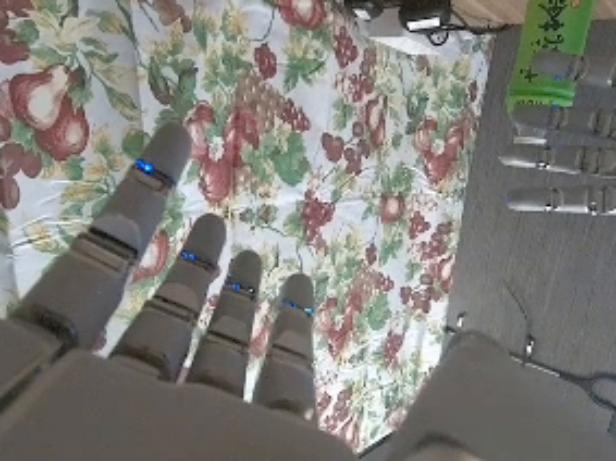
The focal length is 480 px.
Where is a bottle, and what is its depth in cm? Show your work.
Position in the image: (551, 18)
Edges: (528, 10), (587, 22)
Span in pixels = √((587 − 528)² + (22 − 10)²) = 60 px
True span ≈ 5.7 cm
Distance from the camera = focal length × true span ÷ span in pixels = 480 × 5.7 ÷ 60 = 45.6 cm
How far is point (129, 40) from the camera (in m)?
0.545
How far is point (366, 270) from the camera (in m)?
0.939
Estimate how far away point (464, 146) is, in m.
1.069
